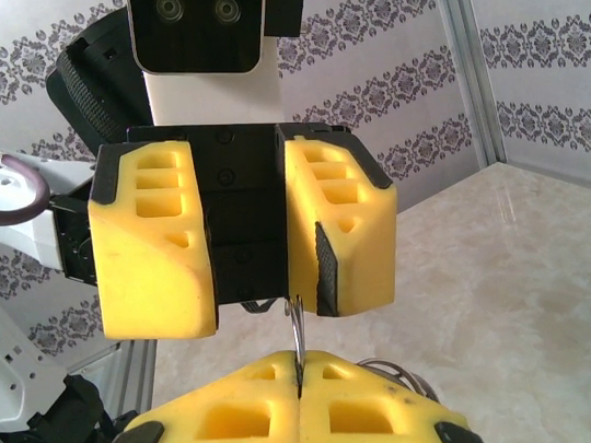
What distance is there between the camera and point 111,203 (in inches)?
3.86

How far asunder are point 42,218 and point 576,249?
1.880 feet

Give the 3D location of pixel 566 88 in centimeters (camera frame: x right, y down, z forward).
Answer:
(40.1, -19.8, 62.4)

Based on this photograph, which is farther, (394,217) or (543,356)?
(543,356)

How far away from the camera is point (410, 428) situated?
63 mm

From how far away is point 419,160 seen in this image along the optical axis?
2.724 ft

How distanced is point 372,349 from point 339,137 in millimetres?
432

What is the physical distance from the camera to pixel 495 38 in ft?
2.331

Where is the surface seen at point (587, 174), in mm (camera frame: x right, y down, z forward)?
(456, -74, 662)

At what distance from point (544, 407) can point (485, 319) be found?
12.5 centimetres

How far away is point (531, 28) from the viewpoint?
2.074ft

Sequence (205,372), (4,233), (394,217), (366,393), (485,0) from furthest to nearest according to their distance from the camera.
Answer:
(485,0), (205,372), (4,233), (394,217), (366,393)

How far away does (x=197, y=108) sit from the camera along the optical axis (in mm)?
158

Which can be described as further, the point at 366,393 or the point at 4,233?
the point at 4,233

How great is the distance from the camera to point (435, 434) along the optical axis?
0.199ft

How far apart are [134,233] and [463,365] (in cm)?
44.6

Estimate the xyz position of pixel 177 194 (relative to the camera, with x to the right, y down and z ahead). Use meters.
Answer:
(-0.029, -0.007, 0.106)

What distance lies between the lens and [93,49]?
20.0 centimetres

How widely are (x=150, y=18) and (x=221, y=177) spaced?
57 mm

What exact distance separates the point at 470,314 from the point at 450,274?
88 millimetres

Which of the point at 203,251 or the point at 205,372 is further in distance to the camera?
the point at 205,372

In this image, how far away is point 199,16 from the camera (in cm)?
14.0

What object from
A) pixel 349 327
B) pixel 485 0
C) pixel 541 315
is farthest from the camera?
pixel 485 0
